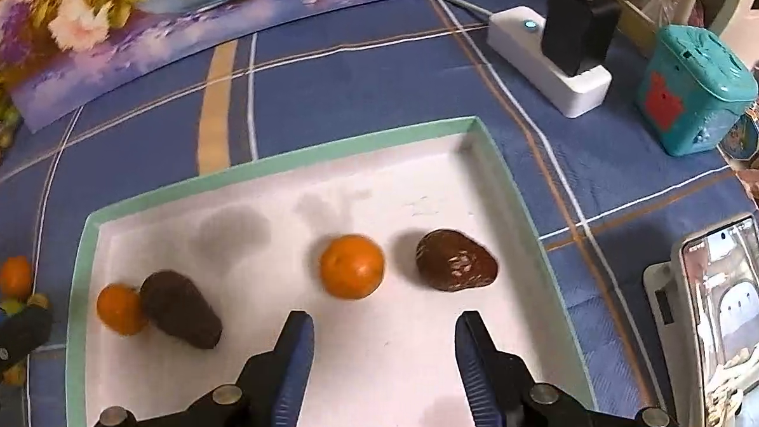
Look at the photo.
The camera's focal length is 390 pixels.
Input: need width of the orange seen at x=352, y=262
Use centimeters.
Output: 3.4 centimeters
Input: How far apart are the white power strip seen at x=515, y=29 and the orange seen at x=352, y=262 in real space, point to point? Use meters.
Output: 0.242 meters
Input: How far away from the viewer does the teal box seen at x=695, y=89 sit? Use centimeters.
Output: 19.7 centimeters
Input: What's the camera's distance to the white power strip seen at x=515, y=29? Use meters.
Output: 0.289 meters
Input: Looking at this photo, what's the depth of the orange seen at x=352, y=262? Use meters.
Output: 0.196 meters
